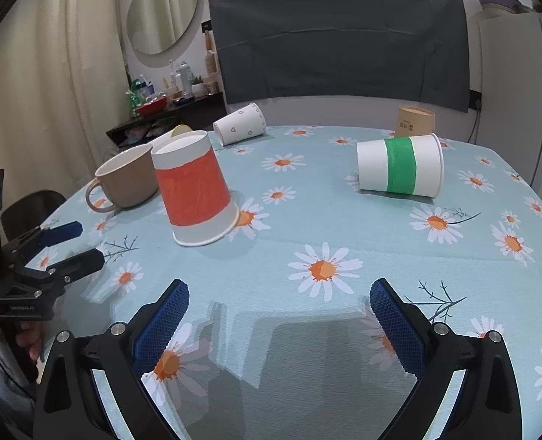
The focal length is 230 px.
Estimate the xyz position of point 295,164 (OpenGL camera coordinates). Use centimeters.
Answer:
(3.5, 7.9, -31.7)

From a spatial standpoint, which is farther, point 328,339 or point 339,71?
point 339,71

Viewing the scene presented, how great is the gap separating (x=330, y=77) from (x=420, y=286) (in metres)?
0.935

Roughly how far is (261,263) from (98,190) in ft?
1.396

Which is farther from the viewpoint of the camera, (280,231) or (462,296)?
(280,231)

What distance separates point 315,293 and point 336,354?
0.048 meters

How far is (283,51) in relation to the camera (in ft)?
2.564

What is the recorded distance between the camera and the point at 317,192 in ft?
0.821

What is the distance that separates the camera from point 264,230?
0.690ft

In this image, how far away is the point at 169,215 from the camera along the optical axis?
7.71 inches

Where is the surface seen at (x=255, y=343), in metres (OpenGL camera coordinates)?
(-0.010, -0.077, -0.126)

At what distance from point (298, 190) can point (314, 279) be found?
0.412 feet

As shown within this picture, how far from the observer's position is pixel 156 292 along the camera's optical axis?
0.165m

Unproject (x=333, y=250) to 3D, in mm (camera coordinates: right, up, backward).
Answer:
(51, -25, -179)

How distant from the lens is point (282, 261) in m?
0.178

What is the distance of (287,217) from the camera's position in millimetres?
223

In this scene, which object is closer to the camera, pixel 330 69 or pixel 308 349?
pixel 308 349

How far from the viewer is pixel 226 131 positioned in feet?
1.322

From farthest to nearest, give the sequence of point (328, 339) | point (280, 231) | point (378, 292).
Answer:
point (280, 231), point (328, 339), point (378, 292)

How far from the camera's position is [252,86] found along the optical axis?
3.076 ft

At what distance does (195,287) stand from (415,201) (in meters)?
0.235

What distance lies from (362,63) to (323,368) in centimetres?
99.8

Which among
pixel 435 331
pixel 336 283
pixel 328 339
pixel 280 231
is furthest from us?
pixel 280 231
